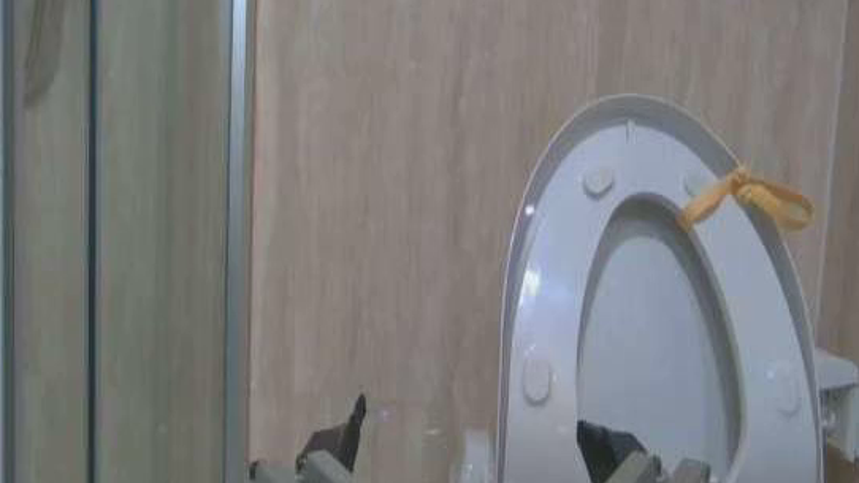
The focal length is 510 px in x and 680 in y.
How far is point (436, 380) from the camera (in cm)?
92.0
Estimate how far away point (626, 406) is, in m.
0.658
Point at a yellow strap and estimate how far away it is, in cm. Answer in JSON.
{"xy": [786, 206], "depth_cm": 63.8}
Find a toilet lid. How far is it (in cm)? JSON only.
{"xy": [653, 330], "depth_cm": 67.7}
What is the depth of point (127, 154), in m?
0.563
